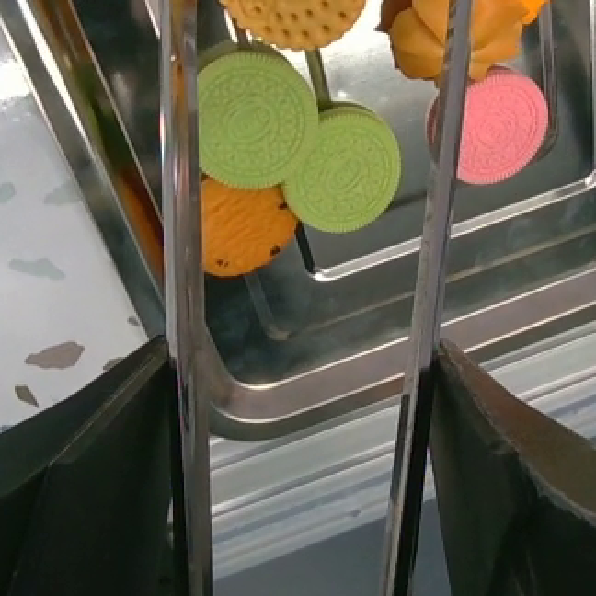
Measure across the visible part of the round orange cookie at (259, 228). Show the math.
Actual span ≈ 3.3 cm
Edge pixels: (203, 228), (295, 228)
Span in pixels = 295 − 203 = 92 px
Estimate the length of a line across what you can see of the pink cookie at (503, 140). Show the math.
Actual span ≈ 4.3 cm
Edge pixels: (499, 181), (510, 70)
Span in pixels = √((510 − 499)² + (181 − 70)²) = 112 px
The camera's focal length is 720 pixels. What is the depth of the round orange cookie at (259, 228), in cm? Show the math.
Distance = focal length × actual span / span in pixels = 720 × 3.3 / 92 = 25.8 cm
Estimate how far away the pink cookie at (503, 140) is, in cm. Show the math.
Distance = focal length × actual span / span in pixels = 720 × 4.3 / 112 = 27.6 cm
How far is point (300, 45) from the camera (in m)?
0.220
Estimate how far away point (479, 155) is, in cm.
26.9
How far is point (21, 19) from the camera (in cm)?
20.4
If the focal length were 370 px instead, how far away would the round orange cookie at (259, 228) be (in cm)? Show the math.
Distance = focal length × actual span / span in pixels = 370 × 3.3 / 92 = 13.3 cm
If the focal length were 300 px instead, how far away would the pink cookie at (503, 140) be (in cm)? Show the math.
Distance = focal length × actual span / span in pixels = 300 × 4.3 / 112 = 11.5 cm
